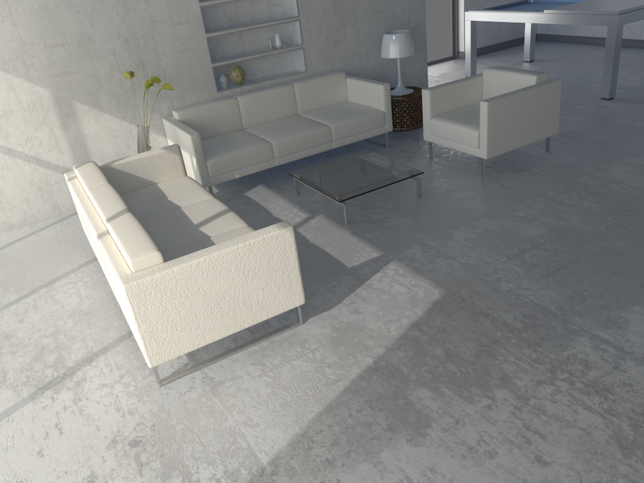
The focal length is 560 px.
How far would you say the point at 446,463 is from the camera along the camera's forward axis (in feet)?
6.68

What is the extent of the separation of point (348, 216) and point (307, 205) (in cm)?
50

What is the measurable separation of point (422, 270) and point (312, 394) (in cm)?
113

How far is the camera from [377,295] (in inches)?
121

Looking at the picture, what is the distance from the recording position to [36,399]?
263cm

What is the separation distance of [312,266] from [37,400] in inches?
63.9

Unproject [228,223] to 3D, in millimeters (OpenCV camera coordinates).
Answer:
(-543, -104, 3242)

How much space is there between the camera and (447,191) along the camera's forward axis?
419 centimetres

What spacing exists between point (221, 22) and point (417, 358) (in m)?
3.83

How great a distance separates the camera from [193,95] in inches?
196

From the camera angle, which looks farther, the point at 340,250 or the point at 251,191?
the point at 251,191

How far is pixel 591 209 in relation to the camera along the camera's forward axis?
365 centimetres

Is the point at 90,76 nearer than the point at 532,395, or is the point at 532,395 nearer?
the point at 532,395

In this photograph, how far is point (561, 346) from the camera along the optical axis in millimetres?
2517

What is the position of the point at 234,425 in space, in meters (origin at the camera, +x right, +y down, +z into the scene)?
(-0.36, 0.77, 2.33)

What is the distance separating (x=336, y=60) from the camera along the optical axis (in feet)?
18.3

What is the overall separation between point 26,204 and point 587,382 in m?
4.31

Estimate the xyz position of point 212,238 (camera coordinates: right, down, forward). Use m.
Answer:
(-0.60, -0.02, 3.09)

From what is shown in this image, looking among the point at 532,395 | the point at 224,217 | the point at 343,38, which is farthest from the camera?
the point at 343,38

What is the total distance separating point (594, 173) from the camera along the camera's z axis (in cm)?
414

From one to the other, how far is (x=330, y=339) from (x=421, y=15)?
14.3 ft

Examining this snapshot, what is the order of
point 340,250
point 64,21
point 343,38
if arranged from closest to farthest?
point 340,250
point 64,21
point 343,38

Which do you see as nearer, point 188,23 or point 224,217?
point 224,217
